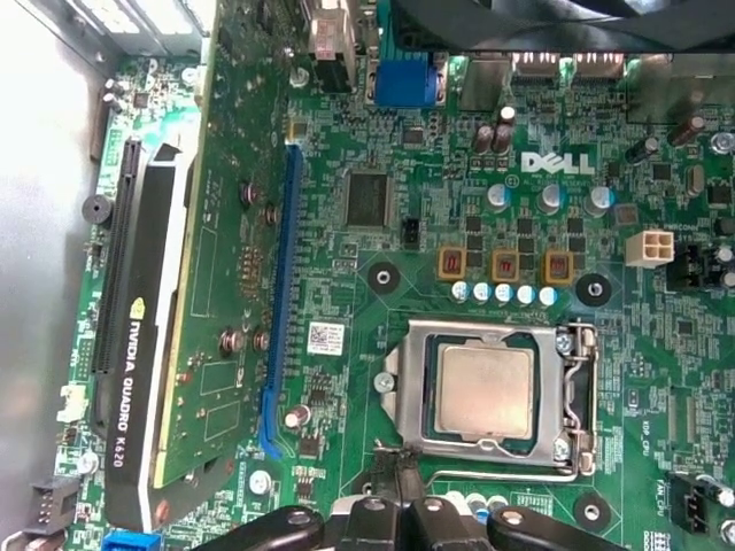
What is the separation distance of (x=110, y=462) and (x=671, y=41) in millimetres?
167

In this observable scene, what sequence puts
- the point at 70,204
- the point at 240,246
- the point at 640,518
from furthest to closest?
the point at 70,204 > the point at 640,518 > the point at 240,246

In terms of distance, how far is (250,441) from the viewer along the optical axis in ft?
0.54

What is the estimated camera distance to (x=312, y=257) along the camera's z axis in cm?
17.1

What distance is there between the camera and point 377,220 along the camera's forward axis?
170 millimetres

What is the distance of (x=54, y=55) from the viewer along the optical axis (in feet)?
0.54

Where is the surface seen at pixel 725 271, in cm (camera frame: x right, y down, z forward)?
(11.7, -0.3, 14.6)

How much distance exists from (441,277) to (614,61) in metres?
0.10

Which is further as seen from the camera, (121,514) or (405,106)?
(405,106)

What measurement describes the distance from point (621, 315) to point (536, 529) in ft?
0.30

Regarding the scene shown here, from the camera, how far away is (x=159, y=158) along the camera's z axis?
0.351 ft

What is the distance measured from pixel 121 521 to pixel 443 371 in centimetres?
10.1

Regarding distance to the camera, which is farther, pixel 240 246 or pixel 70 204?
pixel 70 204

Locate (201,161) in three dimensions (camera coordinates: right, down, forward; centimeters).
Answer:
(-3.7, -2.7, 10.3)

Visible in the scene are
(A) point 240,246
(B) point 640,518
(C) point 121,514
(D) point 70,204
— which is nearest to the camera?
(C) point 121,514

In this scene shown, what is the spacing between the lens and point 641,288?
159 mm

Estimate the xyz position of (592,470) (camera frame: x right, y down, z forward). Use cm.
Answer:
(7.4, 6.2, 14.8)

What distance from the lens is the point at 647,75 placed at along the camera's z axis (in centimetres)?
15.3

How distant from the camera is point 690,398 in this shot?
6.00 inches

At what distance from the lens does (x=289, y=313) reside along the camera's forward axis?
0.555 ft

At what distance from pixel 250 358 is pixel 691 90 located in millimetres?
169

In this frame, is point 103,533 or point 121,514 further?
point 103,533

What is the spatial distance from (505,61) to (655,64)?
4.9cm
